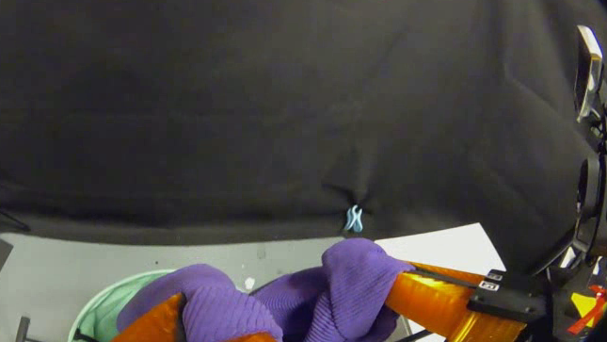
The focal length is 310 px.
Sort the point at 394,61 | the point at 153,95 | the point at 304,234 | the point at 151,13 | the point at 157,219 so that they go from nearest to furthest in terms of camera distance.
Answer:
the point at 151,13
the point at 153,95
the point at 394,61
the point at 157,219
the point at 304,234

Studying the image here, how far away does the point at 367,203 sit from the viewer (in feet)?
3.84

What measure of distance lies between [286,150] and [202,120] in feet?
0.88

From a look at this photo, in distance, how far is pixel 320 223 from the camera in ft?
4.17

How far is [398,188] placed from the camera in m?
1.13

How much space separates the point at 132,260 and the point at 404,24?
115.5 cm

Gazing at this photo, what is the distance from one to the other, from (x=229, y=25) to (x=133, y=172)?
50.9 cm

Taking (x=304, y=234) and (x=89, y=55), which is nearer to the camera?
(x=89, y=55)

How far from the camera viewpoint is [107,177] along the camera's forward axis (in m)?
0.70

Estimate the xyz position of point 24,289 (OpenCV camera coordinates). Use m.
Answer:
(-0.827, 0.462, 0.575)

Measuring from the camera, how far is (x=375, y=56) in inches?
27.37

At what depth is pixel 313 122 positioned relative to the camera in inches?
31.87

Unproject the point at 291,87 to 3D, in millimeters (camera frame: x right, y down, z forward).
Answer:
(-21, -227, 706)

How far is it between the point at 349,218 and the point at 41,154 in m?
1.16

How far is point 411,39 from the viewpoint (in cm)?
67.1

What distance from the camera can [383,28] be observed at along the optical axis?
2.106 feet

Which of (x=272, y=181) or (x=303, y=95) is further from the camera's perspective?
(x=272, y=181)

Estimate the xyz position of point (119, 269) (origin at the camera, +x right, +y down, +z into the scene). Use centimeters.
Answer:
(-58.6, 39.4, 82.3)

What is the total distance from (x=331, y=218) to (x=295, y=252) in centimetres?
21.6

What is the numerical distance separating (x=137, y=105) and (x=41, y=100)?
23.2 cm

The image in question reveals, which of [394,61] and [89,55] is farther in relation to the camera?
[394,61]

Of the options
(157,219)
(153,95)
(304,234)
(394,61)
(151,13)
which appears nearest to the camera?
(151,13)

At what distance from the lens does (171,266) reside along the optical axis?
931mm
